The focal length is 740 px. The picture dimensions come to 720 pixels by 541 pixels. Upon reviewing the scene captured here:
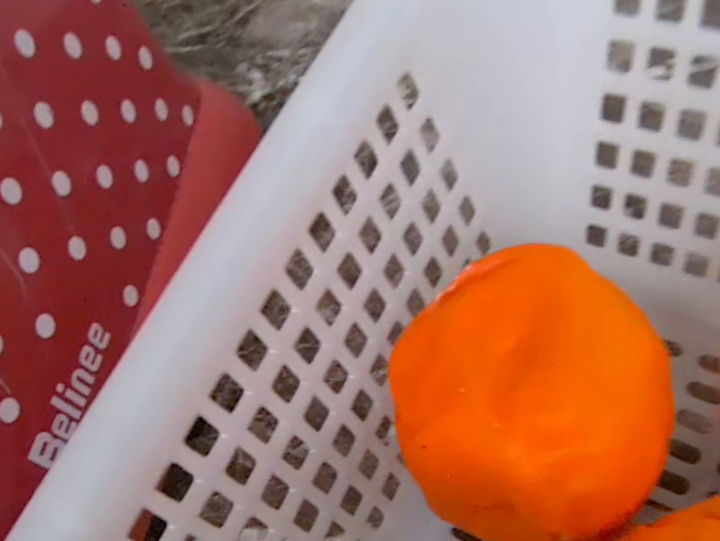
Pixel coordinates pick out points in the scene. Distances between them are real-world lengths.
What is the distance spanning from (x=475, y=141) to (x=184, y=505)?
0.389ft

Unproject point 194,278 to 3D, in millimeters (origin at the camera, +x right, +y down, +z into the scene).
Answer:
(-34, 3, 157)

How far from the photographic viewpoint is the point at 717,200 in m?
0.197

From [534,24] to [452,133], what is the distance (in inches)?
1.22

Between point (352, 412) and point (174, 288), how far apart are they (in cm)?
6.0

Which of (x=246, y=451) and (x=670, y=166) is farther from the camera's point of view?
(x=670, y=166)

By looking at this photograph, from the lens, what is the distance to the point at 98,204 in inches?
9.03

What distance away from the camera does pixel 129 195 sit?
0.792ft

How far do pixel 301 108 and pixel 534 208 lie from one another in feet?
0.278

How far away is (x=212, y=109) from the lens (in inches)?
11.23

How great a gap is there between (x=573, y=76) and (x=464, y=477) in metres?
0.101

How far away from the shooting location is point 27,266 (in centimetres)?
20.5

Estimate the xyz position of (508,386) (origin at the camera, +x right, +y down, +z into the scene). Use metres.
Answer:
(0.033, 0.025, 0.162)

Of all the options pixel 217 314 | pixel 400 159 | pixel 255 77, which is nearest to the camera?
pixel 217 314

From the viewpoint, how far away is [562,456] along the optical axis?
0.153 m

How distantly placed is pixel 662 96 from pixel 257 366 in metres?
0.118

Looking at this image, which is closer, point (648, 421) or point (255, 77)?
point (648, 421)

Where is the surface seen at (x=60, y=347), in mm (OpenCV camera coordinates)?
(-84, 22, 212)

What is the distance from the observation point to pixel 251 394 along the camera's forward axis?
0.164 metres

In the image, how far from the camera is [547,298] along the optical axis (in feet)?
0.562

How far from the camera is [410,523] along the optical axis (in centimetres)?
21.4

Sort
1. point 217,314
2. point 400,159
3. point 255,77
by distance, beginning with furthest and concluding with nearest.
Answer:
point 255,77, point 400,159, point 217,314

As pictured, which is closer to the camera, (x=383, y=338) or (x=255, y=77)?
(x=383, y=338)
